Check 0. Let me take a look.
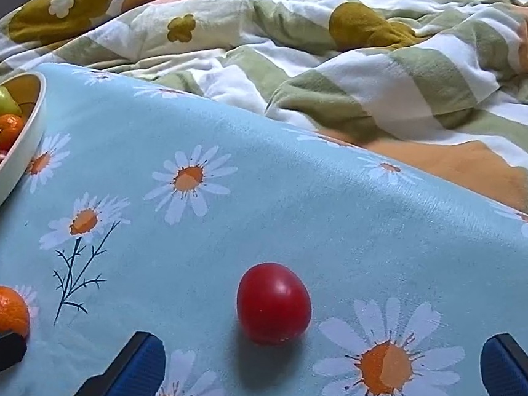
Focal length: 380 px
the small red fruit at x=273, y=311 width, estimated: 3 cm
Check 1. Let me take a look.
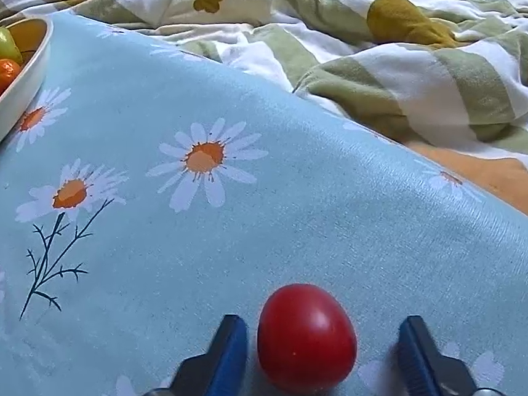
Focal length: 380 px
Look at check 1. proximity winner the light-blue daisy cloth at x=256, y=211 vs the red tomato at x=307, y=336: the red tomato
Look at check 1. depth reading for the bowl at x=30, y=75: 18 cm
